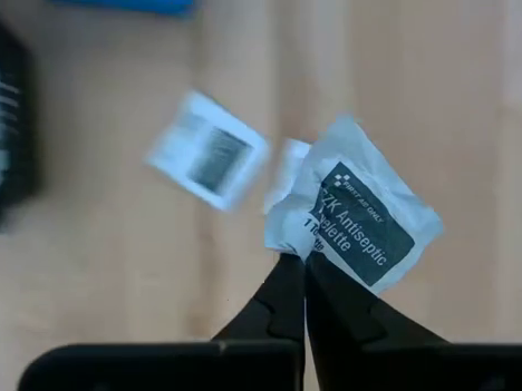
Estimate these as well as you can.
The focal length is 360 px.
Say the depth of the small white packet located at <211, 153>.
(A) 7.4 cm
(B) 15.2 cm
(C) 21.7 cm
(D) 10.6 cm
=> (C)
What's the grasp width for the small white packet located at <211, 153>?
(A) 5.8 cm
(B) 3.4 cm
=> (A)
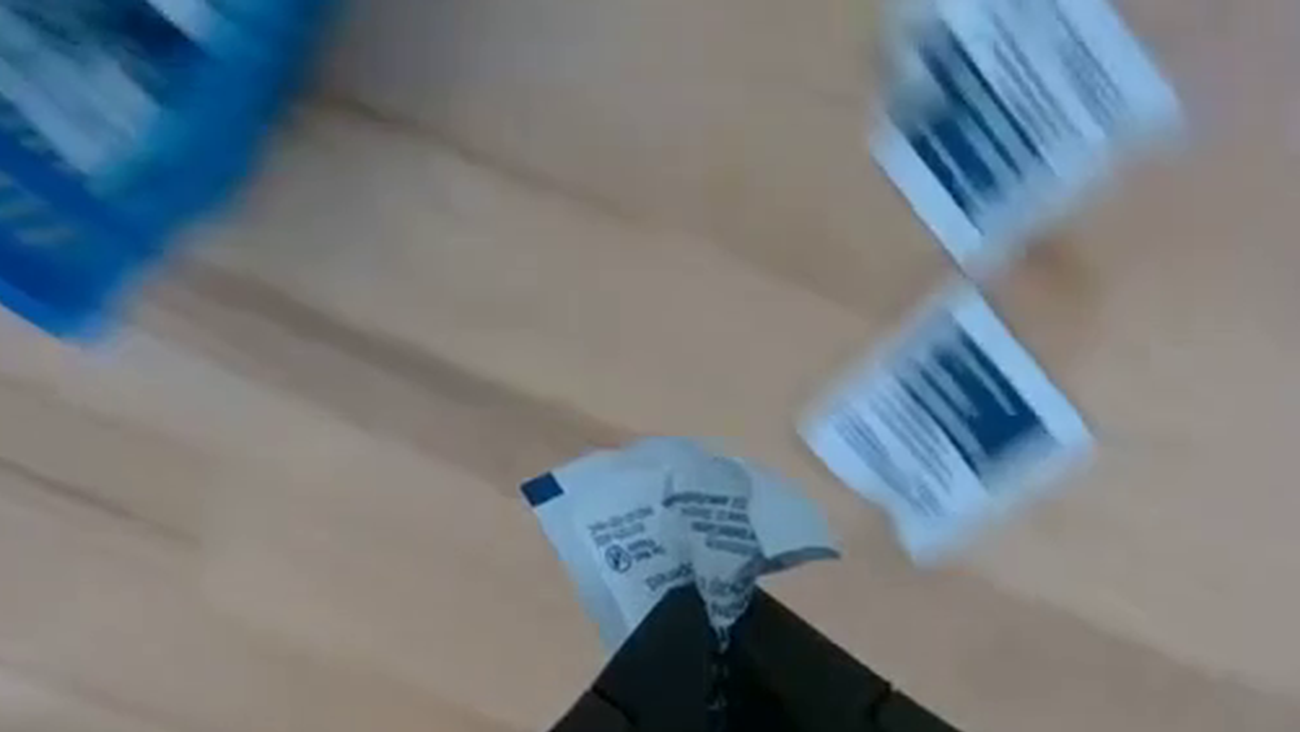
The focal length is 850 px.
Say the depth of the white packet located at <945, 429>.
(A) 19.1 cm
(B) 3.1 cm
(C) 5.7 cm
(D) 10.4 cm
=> (A)
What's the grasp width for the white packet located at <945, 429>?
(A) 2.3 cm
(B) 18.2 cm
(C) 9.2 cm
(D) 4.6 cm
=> (D)
